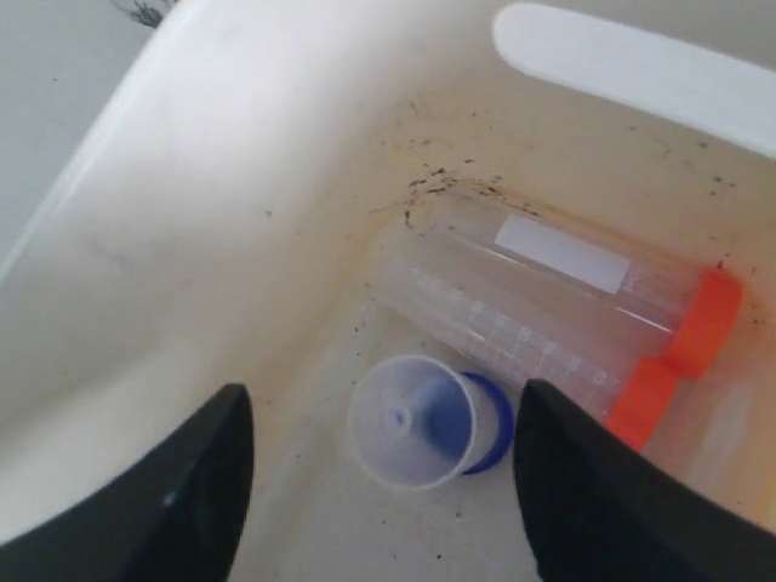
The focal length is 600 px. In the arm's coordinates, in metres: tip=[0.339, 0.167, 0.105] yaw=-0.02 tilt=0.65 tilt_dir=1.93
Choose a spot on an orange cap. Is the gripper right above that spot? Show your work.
Orange cap: pixel (705, 330)
Spot straight below the gripper: (457, 419)
Error right in the picture ≈ 0.083 m
Error up in the picture ≈ 0.031 m
Picture right, in the arm's axes = (cos(yaw), sin(yaw)) = (cos(-0.02), sin(-0.02)) = (1.000, -0.020)
Picture up, in the arm's axes = (-sin(yaw), cos(yaw)) = (0.020, 1.000)
Move = error right × picture right + error up × picture up = 0.083 × (1.000, -0.020) + 0.031 × (0.020, 1.000) = (0.084, 0.029) m
Target = tip + move = (0.339, 0.167) + (0.084, 0.029) = (0.423, 0.196) m
Distance to move = √(0.084² + 0.029²) = 0.089 m
Lined up (within 0.02 m)? 0.089 ≥ 0.02, so no
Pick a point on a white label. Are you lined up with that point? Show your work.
White label: pixel (594, 266)
Spot straight below the gripper: (457, 419)
Error right in the picture ≈ 0.052 m
Error up in the picture ≈ 0.057 m
Picture right, in the arm's axes = (cos(yaw), sin(yaw)) = (cos(-0.02), sin(-0.02)) = (1.000, -0.020)
Picture up, in the arm's axes = (-sin(yaw), cos(yaw)) = (0.020, 1.000)
Move = error right × picture right + error up × picture up = 0.052 × (1.000, -0.020) + 0.057 × (0.020, 1.000) = (0.053, 0.056) m
Target = tip + move = (0.339, 0.167) + (0.053, 0.056) = (0.392, 0.223) m
Distance to move = √(0.053² + 0.056²) = 0.077 m
Lined up (within 0.02 m)? 0.077 ≥ 0.02, so no
